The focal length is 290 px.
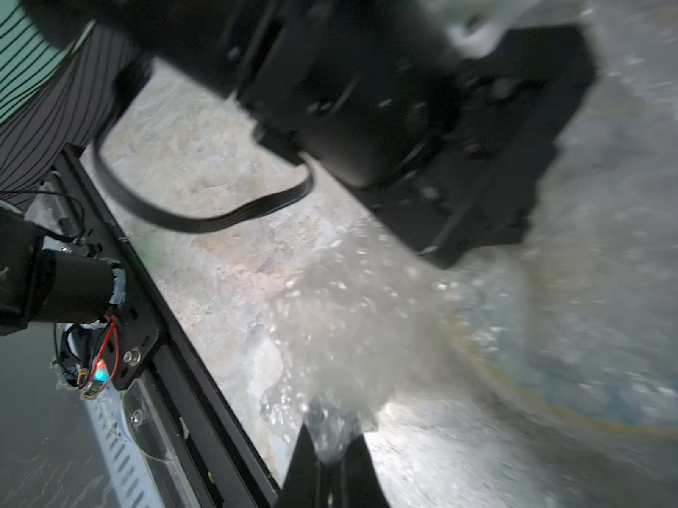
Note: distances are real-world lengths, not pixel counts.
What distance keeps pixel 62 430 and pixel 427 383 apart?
0.36 metres

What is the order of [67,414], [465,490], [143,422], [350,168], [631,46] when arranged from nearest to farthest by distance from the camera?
1. [350,168]
2. [465,490]
3. [631,46]
4. [143,422]
5. [67,414]

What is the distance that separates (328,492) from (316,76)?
0.313ft

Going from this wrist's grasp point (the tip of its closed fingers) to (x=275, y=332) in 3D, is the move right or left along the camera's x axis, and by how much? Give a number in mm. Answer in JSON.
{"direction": "left", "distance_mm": 46}

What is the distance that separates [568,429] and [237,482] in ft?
0.69

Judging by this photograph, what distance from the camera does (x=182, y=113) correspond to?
34.7 centimetres

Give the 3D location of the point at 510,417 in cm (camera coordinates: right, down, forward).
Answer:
(9.2, 8.3, 16.1)

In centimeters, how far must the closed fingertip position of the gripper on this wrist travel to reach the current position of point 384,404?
10.1

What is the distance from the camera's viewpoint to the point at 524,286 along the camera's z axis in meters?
0.17

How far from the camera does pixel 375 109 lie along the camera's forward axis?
8.5 centimetres

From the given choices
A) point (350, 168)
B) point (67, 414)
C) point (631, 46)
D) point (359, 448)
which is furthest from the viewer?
point (67, 414)

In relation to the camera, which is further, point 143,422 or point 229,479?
point 143,422

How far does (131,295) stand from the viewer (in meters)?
0.27

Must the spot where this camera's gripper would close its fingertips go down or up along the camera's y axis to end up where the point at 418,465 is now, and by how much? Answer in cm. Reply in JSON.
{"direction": "down", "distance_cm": 6.4}

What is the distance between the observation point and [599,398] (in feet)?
0.49

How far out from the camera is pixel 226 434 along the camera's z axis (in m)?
0.22

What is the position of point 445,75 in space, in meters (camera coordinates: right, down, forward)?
(0.032, -0.051, 0.090)

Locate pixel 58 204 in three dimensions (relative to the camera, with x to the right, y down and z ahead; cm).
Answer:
(-40.4, -6.7, 38.7)

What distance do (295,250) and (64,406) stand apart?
30.1 centimetres

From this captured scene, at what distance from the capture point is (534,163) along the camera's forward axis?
8.4cm

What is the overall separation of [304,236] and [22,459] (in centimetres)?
38.6

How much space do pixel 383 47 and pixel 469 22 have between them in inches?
1.63

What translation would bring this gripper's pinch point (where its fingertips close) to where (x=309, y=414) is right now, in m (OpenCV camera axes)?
(-0.004, -0.006, -0.012)

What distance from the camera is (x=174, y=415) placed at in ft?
0.78

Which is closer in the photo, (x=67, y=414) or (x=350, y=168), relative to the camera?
(x=350, y=168)

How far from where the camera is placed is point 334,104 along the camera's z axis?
0.268 ft
